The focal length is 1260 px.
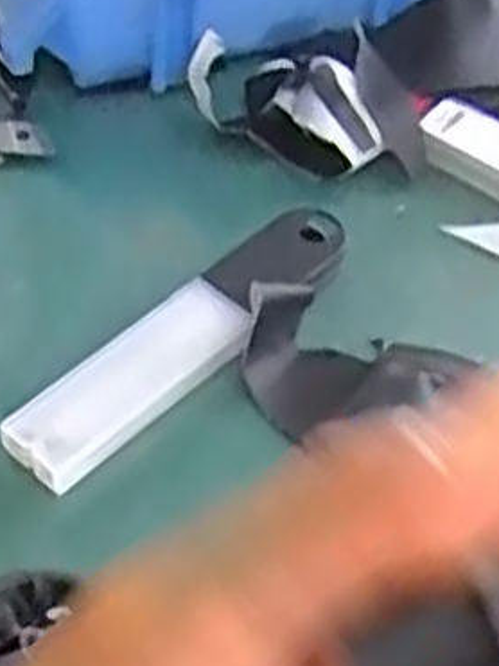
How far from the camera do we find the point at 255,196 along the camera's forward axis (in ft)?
1.413

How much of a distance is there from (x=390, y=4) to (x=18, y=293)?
0.188 meters

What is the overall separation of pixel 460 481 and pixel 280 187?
305 millimetres

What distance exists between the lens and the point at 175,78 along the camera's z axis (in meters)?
0.461

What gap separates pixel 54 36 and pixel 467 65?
0.491 feet

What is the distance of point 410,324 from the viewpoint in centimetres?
39.6

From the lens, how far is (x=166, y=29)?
1.491ft

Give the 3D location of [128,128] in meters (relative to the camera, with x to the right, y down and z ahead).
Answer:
(-0.044, -0.075, 0.460)

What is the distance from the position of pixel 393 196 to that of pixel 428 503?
0.306 m

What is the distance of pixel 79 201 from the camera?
0.427 m

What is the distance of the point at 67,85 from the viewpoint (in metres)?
0.471

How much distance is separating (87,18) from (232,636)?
334mm

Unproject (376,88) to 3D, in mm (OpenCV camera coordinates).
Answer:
(45, -87, 450)

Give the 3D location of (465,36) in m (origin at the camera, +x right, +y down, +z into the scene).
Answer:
(0.080, -0.109, 0.468)

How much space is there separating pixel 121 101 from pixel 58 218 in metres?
0.070

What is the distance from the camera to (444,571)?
14.0 centimetres

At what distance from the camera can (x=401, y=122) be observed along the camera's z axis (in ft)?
1.454

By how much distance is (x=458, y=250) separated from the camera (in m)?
0.422
